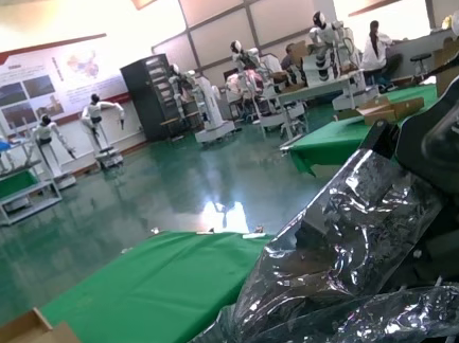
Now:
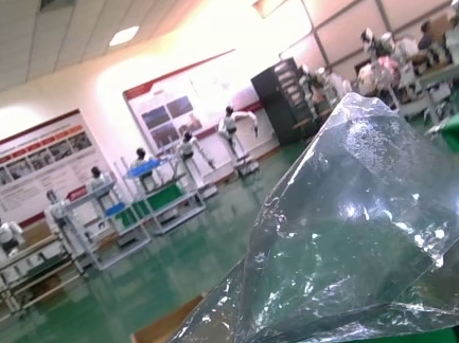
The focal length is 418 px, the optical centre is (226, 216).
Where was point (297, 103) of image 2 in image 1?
[166, 100]
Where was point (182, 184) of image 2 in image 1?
[36, 172]
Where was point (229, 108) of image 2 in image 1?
[95, 96]
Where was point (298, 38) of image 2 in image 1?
[172, 35]
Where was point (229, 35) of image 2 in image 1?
[100, 19]
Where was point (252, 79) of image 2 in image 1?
[122, 69]
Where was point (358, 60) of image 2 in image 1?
[227, 68]
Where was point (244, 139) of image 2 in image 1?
[109, 130]
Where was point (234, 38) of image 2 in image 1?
[106, 23]
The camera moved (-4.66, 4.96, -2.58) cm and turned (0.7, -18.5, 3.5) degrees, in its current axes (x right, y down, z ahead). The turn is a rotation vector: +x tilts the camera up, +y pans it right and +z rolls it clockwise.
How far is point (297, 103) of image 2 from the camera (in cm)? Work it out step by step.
In image 1: (166, 100)
Lens distortion: small
Corrected for the turn = (166, 100) rotated by (-0.7, 18.5, -3.5) degrees = (295, 105)
Parallax in x = 295 - 297 = -2 px, too small to triangulate
Depth ~ 826.0 cm
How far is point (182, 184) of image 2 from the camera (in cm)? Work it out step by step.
In image 1: (36, 172)
Lens distortion: small
Corrected for the turn = (36, 172) rotated by (-0.7, 18.5, -3.5) degrees = (181, 187)
Parallax in y = 187 - 184 = 3 px, too small to triangulate
Depth ~ 774.8 cm
